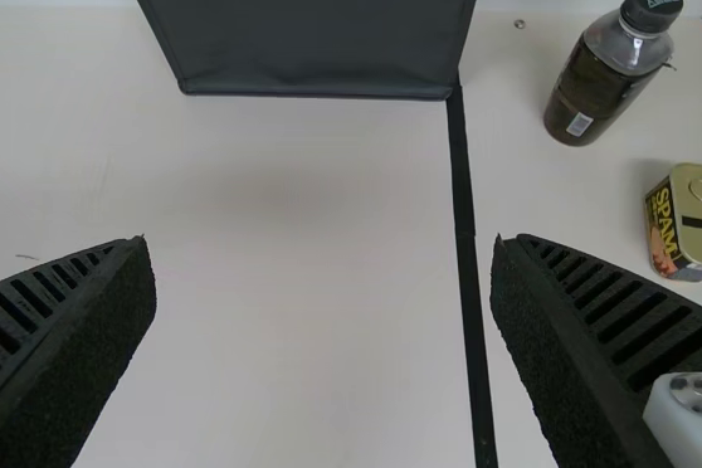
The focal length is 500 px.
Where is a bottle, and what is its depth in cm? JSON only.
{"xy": [603, 73], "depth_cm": 42.7}
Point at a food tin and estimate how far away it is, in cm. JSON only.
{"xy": [697, 225], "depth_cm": 43.0}
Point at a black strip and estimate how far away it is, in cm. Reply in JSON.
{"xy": [464, 213], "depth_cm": 48.3}
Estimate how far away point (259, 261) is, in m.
0.459
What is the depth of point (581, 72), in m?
0.444
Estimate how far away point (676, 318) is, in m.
0.079
